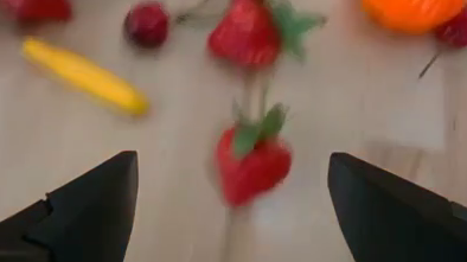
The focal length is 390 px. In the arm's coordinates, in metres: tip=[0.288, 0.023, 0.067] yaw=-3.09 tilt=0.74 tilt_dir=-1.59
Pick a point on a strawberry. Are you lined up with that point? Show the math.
Strawberry: pixel (251, 159)
Spot straight below the gripper: (214, 200)
Gap right in the image ≈ 0.014 m
Gap up in the image ≈ 0.014 m
Image right, in the arm's axes = (cos(yaw), sin(yaw)) = (cos(-3.09), sin(-3.09)) = (-0.999, -0.052)
Image up, in the arm's axes = (-sin(yaw), cos(yaw)) = (0.052, -0.999)
Move = gap right × image right + gap up × image up = 0.014 × (-0.999, -0.052) + 0.014 × (0.052, -0.999) = (-0.013, -0.015) m
New position = tip + move = (0.288, 0.023) + (-0.013, -0.015) = (0.275, 0.008) m
Length of the move = √((-0.013)² + (-0.015)²) = 0.01985 m
Lined up (within 0.02 m)? 0.01985 < 0.02, so yes
